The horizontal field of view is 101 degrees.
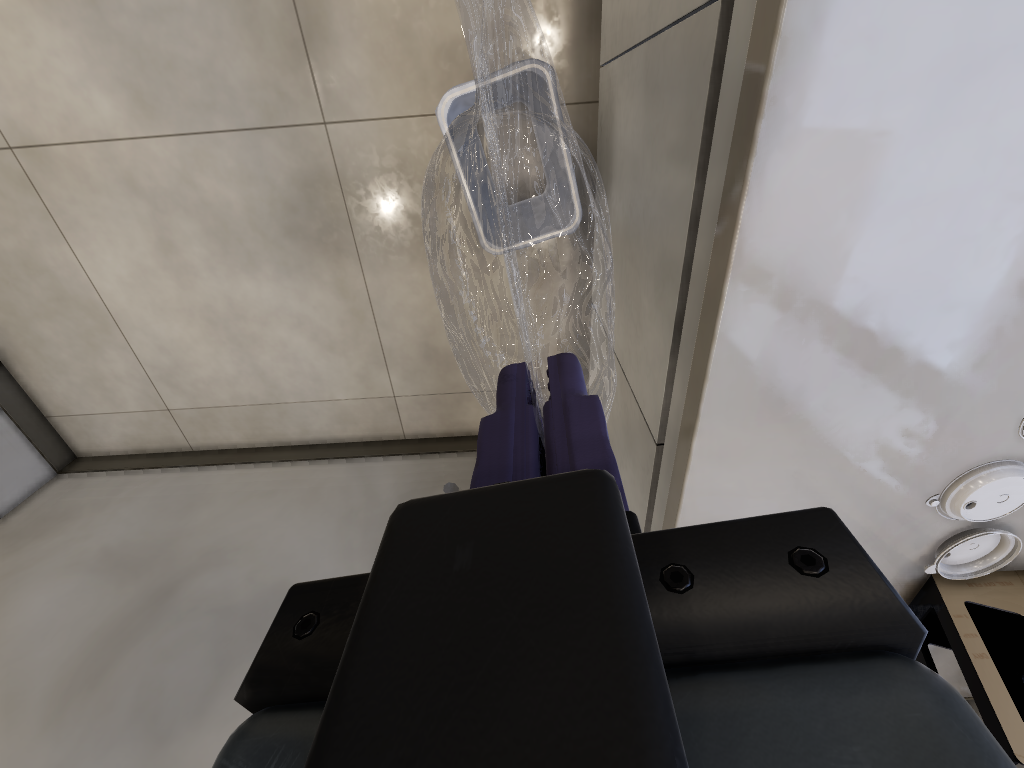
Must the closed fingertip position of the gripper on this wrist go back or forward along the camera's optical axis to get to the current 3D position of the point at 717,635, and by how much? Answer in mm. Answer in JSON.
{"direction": "back", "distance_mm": 103}

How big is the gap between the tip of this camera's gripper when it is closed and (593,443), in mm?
55

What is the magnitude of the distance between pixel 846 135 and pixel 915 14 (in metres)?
0.070

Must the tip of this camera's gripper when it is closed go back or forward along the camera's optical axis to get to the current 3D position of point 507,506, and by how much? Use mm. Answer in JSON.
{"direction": "back", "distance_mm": 105}

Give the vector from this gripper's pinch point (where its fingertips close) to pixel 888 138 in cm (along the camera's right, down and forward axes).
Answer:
(26.5, -18.3, 15.5)

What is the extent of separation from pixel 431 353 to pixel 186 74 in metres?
0.882

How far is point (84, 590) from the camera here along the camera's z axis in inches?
44.08

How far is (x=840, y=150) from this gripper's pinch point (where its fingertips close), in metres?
0.332

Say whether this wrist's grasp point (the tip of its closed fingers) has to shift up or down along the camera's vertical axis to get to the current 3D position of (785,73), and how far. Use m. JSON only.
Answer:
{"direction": "up", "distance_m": 0.216}

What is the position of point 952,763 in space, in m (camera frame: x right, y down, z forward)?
(0.041, 0.036, 0.040)

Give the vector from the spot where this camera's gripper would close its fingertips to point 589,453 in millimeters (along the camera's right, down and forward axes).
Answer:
(6, 14, -56)

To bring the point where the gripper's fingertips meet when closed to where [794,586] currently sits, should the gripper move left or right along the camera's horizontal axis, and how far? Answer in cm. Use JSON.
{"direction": "right", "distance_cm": 2.6}

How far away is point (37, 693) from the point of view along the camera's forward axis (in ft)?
2.993

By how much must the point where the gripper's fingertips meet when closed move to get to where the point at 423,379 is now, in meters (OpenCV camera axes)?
(-0.309, -0.017, 1.267)

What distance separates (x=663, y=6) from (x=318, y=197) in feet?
3.036

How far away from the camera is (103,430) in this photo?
153.2 centimetres

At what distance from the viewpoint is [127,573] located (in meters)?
1.156

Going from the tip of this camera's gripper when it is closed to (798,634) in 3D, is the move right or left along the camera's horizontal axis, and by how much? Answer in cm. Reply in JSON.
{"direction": "right", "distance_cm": 2.3}

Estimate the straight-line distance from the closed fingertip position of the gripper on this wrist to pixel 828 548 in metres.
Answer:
0.105

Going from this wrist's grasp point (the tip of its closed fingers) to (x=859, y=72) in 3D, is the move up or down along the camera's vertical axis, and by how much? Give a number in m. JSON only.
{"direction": "up", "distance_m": 0.216}
